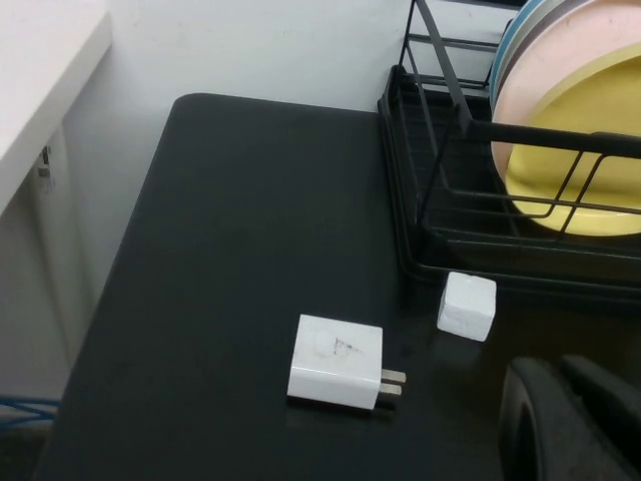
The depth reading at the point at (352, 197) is fifty-five centimetres.
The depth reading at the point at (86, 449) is thirty-three centimetres.
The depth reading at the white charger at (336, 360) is thirty-six centimetres.
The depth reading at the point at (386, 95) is sixty-seven centimetres.
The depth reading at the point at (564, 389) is ten centimetres.
